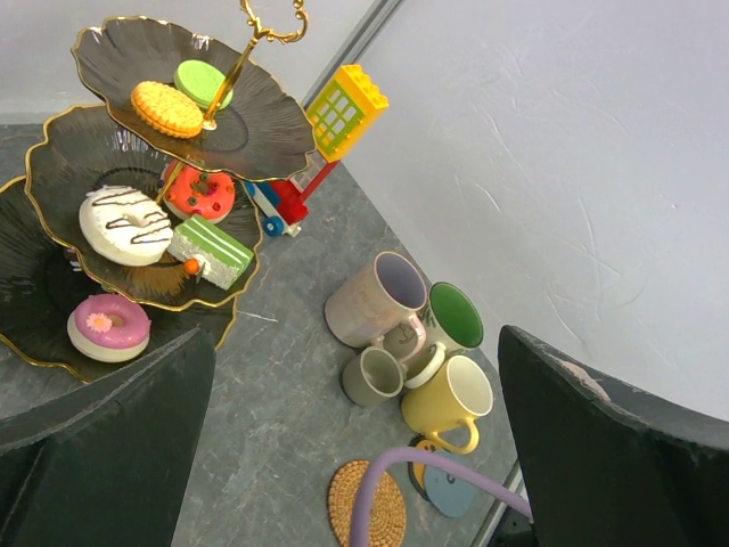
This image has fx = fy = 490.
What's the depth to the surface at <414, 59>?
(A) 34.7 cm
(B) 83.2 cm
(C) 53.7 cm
B
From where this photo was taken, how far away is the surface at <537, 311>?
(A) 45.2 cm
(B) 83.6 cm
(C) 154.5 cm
B
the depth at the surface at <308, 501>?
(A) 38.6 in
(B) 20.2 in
B
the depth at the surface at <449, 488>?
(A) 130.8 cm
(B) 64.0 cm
B
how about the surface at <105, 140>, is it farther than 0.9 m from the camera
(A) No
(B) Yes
A
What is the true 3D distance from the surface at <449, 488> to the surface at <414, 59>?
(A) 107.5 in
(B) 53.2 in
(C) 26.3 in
C
